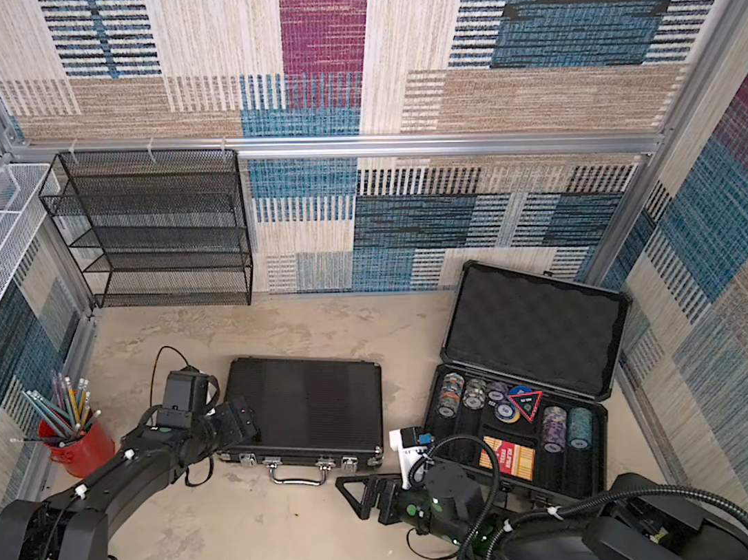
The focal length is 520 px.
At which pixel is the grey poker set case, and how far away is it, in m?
(524, 377), 1.012 m
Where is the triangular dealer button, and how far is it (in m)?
(527, 403), 1.000 m
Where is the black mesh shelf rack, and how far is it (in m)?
(144, 228), 1.116 m
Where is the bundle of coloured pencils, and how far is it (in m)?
(67, 412), 0.899 m
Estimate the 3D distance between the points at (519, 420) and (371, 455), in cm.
31.3
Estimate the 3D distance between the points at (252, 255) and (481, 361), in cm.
53.8
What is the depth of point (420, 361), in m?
1.102
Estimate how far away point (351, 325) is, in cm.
117.4
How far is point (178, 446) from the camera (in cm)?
66.1
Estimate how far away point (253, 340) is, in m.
1.158
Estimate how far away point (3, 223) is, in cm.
87.6
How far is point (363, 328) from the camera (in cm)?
116.6
